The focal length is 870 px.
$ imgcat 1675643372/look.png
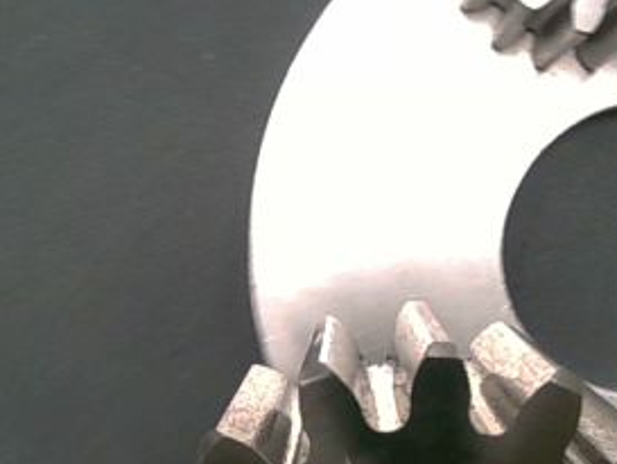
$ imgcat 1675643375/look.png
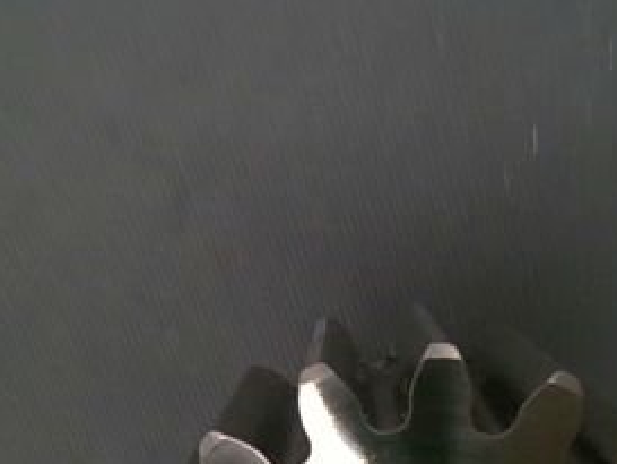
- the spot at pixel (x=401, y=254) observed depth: 14.2 cm
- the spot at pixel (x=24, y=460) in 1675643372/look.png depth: 16.1 cm
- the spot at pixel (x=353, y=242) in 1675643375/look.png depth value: 14.2 cm
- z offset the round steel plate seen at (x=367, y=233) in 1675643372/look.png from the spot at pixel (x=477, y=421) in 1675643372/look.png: 8.3 cm
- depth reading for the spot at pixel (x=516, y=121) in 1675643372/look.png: 15.2 cm
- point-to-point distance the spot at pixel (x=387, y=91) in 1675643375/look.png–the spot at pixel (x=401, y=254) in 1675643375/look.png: 2.6 cm
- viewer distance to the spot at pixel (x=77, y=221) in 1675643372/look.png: 16.1 cm
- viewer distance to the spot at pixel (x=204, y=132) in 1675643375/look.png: 14.1 cm
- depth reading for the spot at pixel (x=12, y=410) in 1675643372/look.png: 16.1 cm
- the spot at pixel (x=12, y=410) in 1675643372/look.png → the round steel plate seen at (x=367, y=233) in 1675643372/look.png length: 7.4 cm
